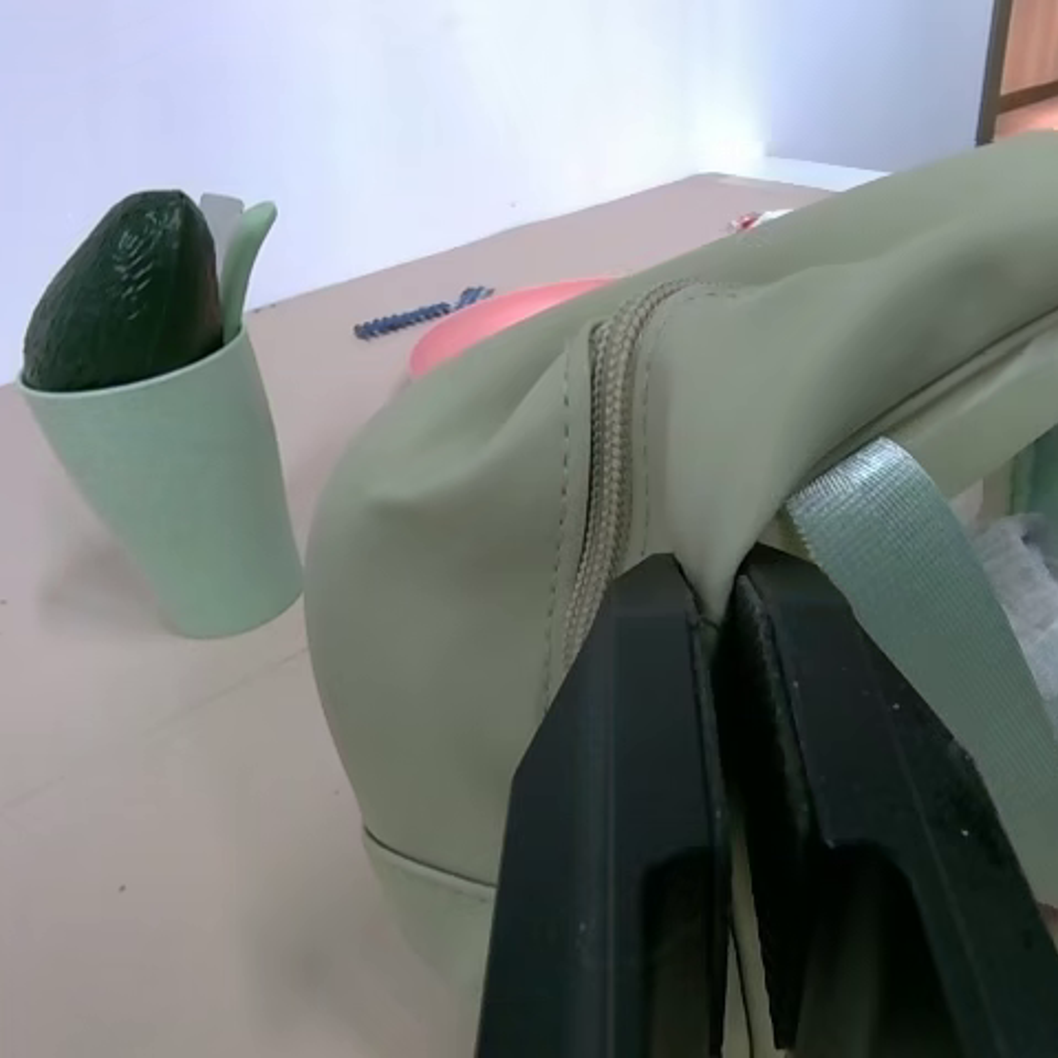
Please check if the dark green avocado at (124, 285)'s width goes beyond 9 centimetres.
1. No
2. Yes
1
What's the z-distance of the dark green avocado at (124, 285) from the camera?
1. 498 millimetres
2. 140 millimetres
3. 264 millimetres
3
